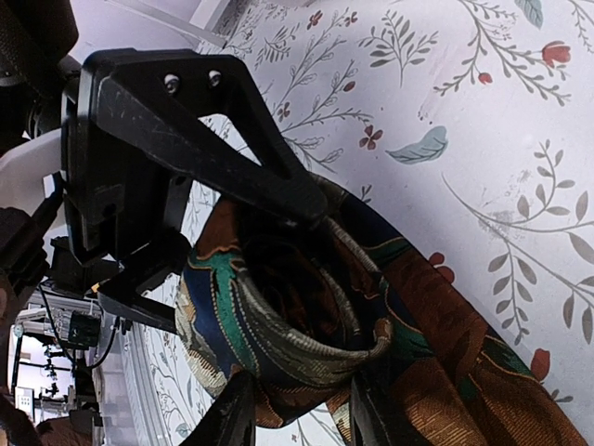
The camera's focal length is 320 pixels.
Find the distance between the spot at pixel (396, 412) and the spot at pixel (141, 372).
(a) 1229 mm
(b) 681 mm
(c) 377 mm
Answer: c
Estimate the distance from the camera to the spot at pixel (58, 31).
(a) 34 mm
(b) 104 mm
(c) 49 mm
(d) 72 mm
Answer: b
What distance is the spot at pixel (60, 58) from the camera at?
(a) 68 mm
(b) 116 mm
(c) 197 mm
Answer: b
